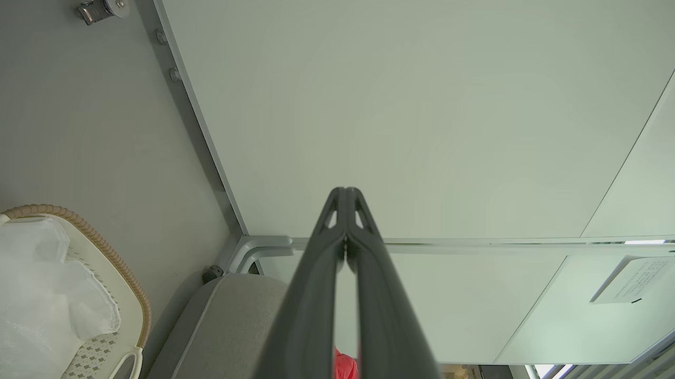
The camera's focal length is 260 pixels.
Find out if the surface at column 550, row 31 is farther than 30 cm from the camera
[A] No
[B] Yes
B
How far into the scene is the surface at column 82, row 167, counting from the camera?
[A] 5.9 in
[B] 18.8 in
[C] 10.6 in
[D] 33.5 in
B
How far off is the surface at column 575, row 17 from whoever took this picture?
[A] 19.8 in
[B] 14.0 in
A
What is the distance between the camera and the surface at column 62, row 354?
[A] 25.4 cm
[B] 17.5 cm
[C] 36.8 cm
C
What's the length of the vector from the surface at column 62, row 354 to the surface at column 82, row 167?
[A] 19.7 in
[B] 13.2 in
B
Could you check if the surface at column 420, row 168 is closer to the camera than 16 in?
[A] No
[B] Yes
A
